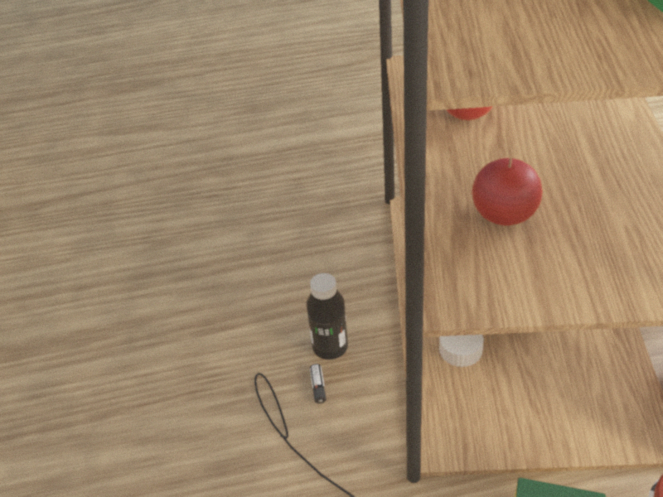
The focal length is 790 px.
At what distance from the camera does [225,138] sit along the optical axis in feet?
4.41

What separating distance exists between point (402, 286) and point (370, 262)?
69 millimetres

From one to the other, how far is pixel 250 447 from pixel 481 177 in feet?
1.34

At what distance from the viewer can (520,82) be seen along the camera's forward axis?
533 mm

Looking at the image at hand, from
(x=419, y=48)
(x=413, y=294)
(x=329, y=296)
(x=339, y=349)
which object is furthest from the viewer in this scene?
(x=339, y=349)

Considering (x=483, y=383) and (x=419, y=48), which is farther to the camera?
(x=483, y=383)

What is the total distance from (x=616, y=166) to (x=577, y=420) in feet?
0.95

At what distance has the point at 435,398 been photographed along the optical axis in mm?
927

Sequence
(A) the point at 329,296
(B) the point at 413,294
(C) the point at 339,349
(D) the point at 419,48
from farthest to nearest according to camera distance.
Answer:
(C) the point at 339,349
(A) the point at 329,296
(B) the point at 413,294
(D) the point at 419,48

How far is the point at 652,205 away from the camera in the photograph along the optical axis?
78.8 centimetres

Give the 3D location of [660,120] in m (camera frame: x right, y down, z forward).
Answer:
(0.539, -0.210, 1.294)

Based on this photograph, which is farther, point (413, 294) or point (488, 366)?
point (488, 366)

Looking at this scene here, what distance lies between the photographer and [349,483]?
86.6cm

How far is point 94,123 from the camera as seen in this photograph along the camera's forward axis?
1.40m

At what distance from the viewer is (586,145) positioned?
864 millimetres

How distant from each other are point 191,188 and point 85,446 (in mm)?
469

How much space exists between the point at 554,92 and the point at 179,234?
2.488ft

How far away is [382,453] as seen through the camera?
0.89m

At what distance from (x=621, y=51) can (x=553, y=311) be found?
24.3 centimetres

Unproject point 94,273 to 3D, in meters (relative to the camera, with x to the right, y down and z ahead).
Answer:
(-0.339, 0.036, 1.130)

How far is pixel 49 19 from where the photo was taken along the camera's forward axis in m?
1.70

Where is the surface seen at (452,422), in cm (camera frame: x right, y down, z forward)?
(13.9, 19.9, 90.3)
